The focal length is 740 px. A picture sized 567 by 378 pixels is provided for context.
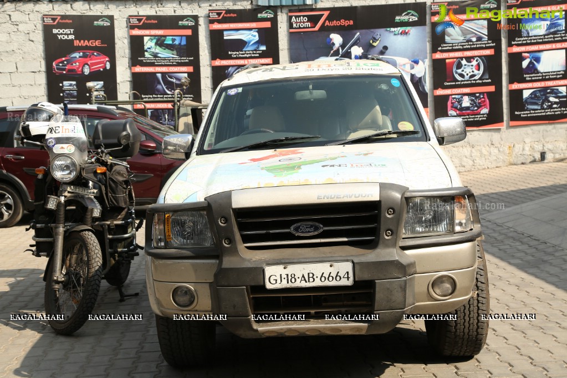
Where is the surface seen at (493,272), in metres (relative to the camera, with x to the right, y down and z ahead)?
(2.04, 0.82, 7.18)

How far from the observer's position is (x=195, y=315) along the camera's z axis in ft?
13.1

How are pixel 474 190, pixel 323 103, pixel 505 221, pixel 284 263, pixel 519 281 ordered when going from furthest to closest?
pixel 474 190, pixel 505 221, pixel 519 281, pixel 323 103, pixel 284 263

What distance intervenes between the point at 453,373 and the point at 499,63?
12.7 metres

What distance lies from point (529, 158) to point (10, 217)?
10.8 meters

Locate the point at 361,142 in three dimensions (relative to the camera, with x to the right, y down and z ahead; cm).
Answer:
(52, -31, 493)

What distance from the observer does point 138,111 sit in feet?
50.9

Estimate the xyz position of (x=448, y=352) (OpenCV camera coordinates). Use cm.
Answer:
(100, 99, 446)

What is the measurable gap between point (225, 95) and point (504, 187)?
877cm

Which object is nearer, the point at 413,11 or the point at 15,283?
the point at 15,283

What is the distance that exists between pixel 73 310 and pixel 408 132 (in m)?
2.91

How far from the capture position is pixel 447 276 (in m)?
3.91

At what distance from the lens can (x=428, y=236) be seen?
154 inches

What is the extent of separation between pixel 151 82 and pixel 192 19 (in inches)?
62.6

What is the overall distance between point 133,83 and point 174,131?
3.31 meters

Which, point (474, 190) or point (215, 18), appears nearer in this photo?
point (474, 190)

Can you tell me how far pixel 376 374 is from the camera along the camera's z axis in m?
4.40

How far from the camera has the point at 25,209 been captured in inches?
454

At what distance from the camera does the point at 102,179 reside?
6.16 meters

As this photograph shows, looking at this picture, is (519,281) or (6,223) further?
(6,223)

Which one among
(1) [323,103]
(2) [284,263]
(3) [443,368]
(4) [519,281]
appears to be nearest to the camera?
(2) [284,263]

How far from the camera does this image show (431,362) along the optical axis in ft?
15.0

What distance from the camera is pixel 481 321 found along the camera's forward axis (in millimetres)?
4277
